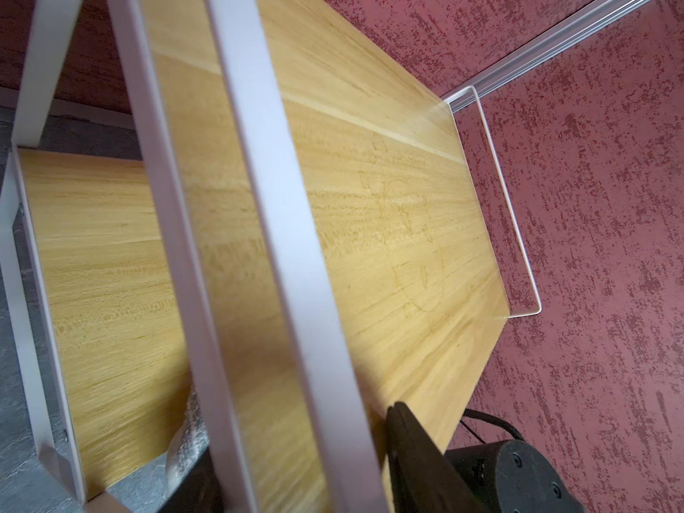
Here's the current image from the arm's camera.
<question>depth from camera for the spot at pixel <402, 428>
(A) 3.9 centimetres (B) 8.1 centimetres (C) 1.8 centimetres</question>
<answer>(B) 8.1 centimetres</answer>
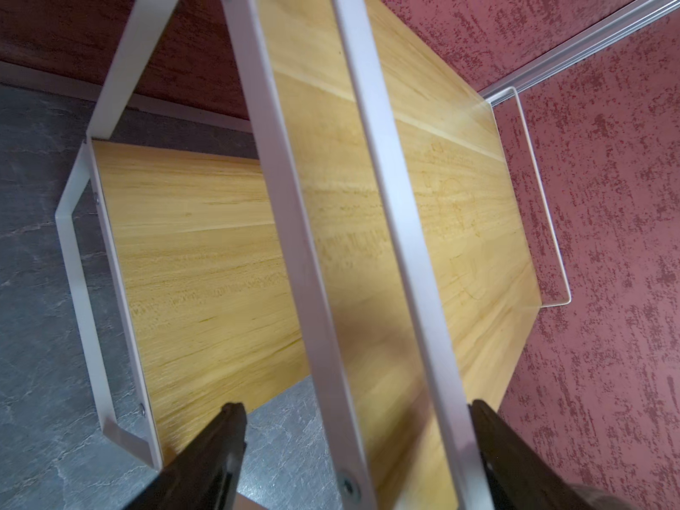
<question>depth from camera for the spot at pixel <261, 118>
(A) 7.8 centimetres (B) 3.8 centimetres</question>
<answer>(A) 7.8 centimetres</answer>
